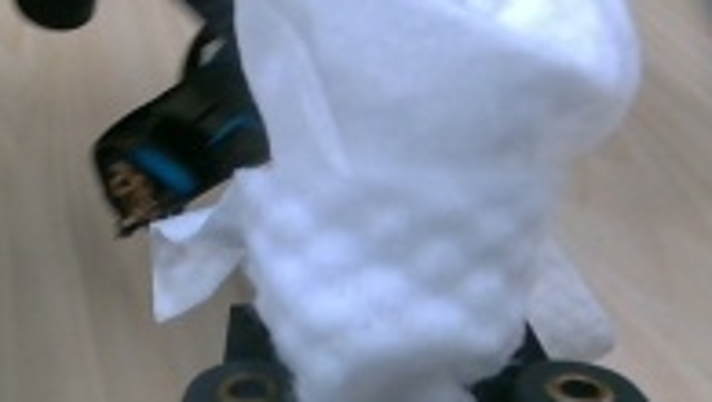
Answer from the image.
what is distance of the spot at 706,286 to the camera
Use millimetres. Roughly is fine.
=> Around 218 millimetres.
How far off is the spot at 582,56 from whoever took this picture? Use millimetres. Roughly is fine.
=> Around 74 millimetres.
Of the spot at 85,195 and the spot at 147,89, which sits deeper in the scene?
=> The spot at 147,89.
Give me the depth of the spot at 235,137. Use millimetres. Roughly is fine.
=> Around 156 millimetres.
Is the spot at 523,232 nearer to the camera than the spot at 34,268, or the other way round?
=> The spot at 523,232.
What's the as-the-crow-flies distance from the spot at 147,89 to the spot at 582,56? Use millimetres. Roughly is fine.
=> Around 271 millimetres.
